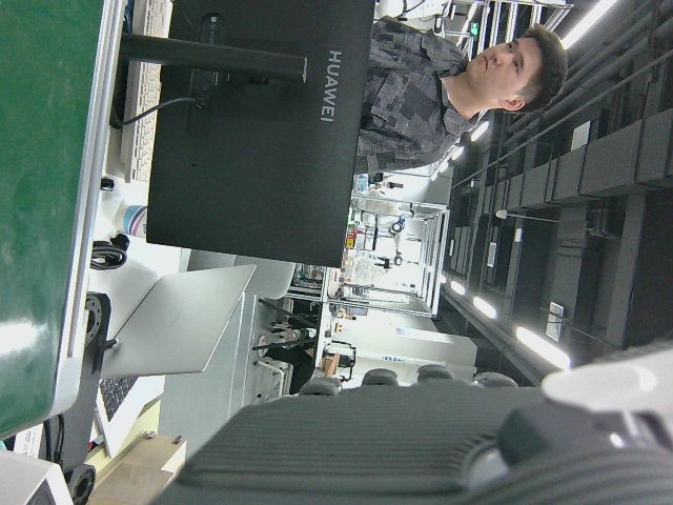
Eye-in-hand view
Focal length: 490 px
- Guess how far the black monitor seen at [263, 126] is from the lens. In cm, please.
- approximately 74.4 centimeters
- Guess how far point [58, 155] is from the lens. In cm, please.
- approximately 27.6 centimeters
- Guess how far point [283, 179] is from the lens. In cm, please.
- approximately 74.7 centimeters
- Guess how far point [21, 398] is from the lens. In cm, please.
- approximately 28.5 centimeters
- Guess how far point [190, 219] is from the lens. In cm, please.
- approximately 77.5 centimeters
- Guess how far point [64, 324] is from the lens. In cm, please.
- approximately 30.3 centimeters
